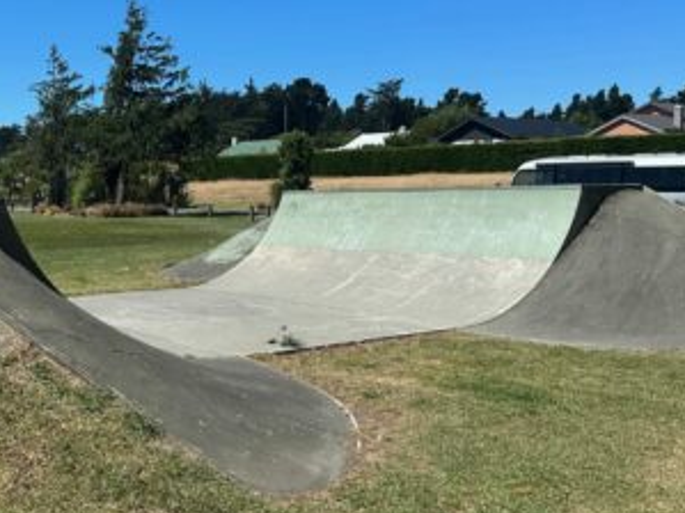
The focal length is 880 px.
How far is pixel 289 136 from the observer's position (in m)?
42.3

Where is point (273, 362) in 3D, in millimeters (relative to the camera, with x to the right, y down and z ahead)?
(-651, 994, 8244)

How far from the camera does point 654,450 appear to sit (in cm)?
594

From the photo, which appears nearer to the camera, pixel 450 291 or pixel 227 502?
pixel 227 502

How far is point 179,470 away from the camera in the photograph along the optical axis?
15.0 ft

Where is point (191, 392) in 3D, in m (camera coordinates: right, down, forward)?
(-1.02, 0.92, 5.86)

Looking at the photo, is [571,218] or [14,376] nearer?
[14,376]

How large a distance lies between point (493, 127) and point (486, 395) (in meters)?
75.1

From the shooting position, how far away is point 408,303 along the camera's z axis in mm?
11945

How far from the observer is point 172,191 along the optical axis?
44.5 metres

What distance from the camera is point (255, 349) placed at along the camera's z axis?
8832mm

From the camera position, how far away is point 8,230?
8.92 meters

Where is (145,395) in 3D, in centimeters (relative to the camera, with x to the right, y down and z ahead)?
(-123, 87, 538)

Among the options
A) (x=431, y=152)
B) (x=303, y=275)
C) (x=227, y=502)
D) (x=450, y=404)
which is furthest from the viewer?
(x=431, y=152)

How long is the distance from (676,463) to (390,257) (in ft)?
27.4

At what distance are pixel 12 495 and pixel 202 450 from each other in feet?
3.94

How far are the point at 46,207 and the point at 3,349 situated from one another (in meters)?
46.4

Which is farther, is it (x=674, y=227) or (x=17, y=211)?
(x=17, y=211)

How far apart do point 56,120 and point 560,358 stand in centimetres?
4618

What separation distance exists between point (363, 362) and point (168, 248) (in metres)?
14.0

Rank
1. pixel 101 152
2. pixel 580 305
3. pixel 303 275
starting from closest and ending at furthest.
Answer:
pixel 580 305 → pixel 303 275 → pixel 101 152

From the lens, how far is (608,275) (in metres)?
11.6

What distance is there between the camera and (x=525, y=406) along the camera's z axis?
22.8 ft
